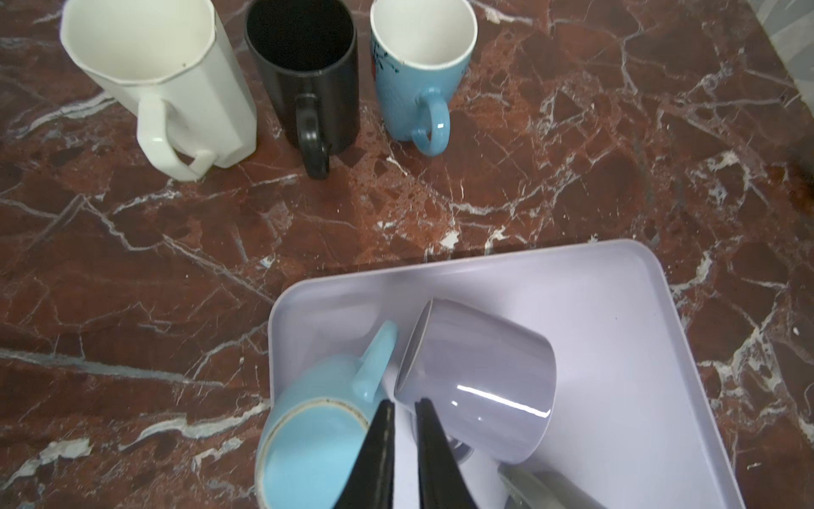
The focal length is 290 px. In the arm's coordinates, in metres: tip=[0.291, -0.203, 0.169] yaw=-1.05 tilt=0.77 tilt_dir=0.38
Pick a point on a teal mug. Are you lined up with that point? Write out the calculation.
Teal mug: at (323, 410)
Spot straight below the gripper: (378, 374)
Offset right in the image ≈ -0.031 m
Offset up in the image ≈ -0.006 m
Image right, in the arm's axes = (cos(yaw), sin(yaw)) = (cos(-1.05), sin(-1.05)) = (0.498, -0.867)
Image up, in the arm's axes = (-sin(yaw), cos(yaw)) = (0.867, 0.498)
Move = offset right · image right + offset up · image up = -0.031 · (0.498, -0.867) + (-0.006) · (0.867, 0.498) = (-0.021, 0.024) m
New position = tip + move = (0.291, -0.203) + (-0.021, 0.024) = (0.270, -0.179) m
Distance to move = √((-0.021)² + 0.024²) = 0.032 m
Lined up (within 0.02 m)? 0.032 ≥ 0.02, so no
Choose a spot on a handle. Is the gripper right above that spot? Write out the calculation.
Handle: at (309, 135)
Spot straight below the gripper: (378, 374)
Offset right in the image ≈ -0.058 m
Offset up in the image ≈ 0.162 m
Image right, in the arm's axes = (cos(yaw), sin(yaw)) = (cos(-1.05), sin(-1.05)) = (0.498, -0.867)
Image up, in the arm's axes = (-sin(yaw), cos(yaw)) = (0.867, 0.498)
Move = offset right · image right + offset up · image up = -0.058 · (0.498, -0.867) + 0.162 · (0.867, 0.498) = (0.112, 0.131) m
New position = tip + move = (0.291, -0.203) + (0.112, 0.131) = (0.403, -0.072) m
Distance to move = √(0.112² + 0.131²) = 0.172 m
Lined up (within 0.02 m)? 0.172 ≥ 0.02, so no
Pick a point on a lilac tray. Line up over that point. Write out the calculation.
Lilac tray: at (631, 439)
Spot straight below the gripper: (378, 374)
Offset right in the image ≈ 0.231 m
Offset up in the image ≈ -0.056 m
Image right, in the arm's axes = (cos(yaw), sin(yaw)) = (cos(-1.05), sin(-1.05)) = (0.498, -0.867)
Image up, in the arm's axes = (-sin(yaw), cos(yaw)) = (0.867, 0.498)
Move = offset right · image right + offset up · image up = 0.231 · (0.498, -0.867) + (-0.056) · (0.867, 0.498) = (0.066, -0.228) m
New position = tip + move = (0.291, -0.203) + (0.066, -0.228) = (0.357, -0.431) m
Distance to move = √(0.066² + (-0.228)²) = 0.237 m
Lined up before the move (within 0.02 m)? 0.237 ≥ 0.02, so no
